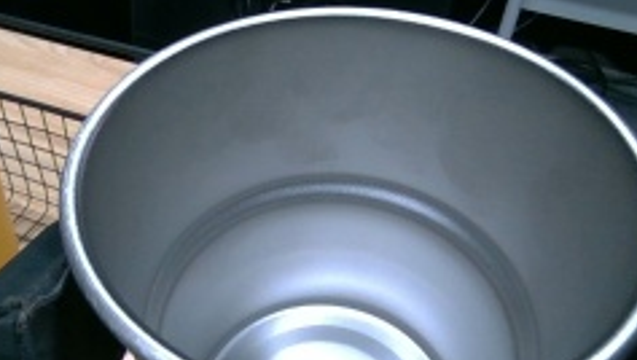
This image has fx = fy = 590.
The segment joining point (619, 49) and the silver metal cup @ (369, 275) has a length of 207.7 centimetres.
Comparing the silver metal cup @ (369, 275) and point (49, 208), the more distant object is point (49, 208).
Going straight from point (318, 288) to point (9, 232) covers 14.7 centimetres.
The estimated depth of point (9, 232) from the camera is 21.5 centimetres.
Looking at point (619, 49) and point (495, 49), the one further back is point (619, 49).
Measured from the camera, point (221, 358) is 11.7 centimetres away.
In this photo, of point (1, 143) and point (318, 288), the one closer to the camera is point (318, 288).
